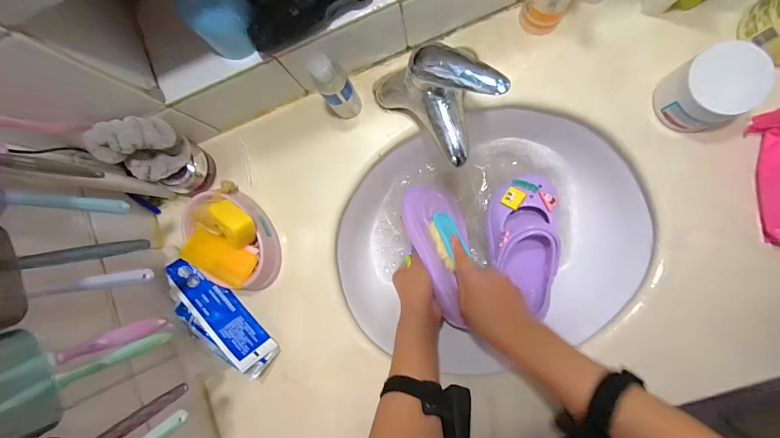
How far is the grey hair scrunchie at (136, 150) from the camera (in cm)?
38.9
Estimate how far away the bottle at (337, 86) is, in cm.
40.6
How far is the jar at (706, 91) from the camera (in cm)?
37.8
